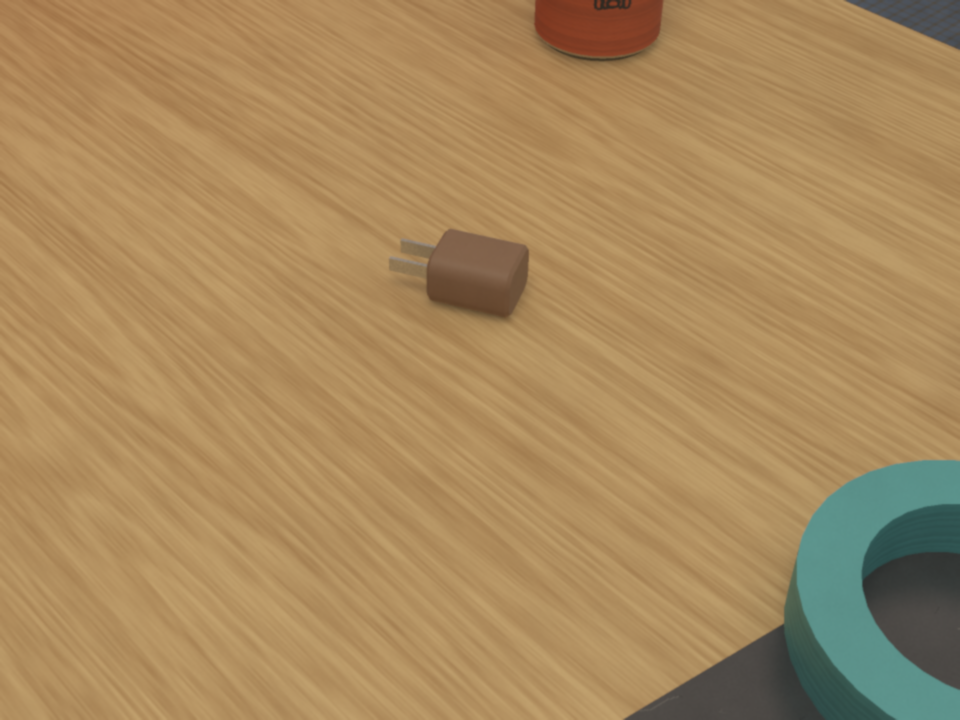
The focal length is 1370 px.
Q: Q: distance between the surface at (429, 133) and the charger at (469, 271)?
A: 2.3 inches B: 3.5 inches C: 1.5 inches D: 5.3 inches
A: D: 5.3 inches
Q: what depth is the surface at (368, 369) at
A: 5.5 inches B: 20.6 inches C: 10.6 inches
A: B: 20.6 inches
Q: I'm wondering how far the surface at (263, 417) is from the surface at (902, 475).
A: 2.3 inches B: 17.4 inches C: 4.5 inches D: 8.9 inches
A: D: 8.9 inches
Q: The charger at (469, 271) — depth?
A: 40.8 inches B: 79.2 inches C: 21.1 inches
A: C: 21.1 inches
